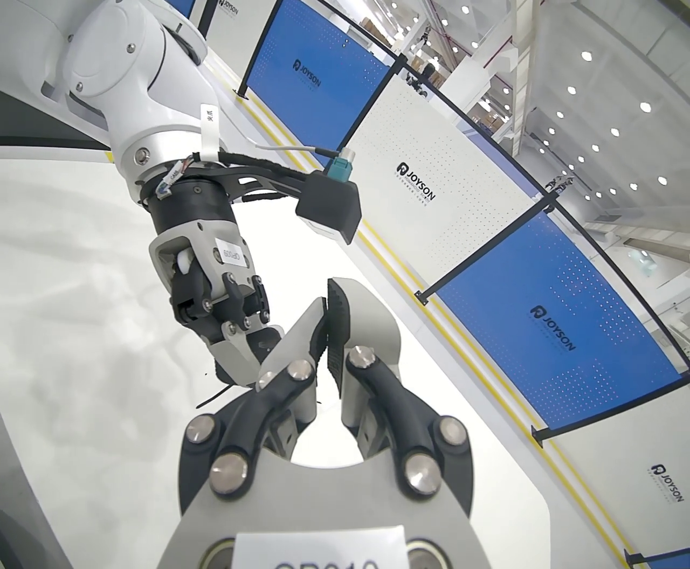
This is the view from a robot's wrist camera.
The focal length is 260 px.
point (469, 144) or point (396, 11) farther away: point (396, 11)
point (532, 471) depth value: 1.7 m
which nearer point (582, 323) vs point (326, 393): point (326, 393)
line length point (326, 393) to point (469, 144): 1.8 m
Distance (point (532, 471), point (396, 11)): 6.7 m
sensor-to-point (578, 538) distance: 1.6 m
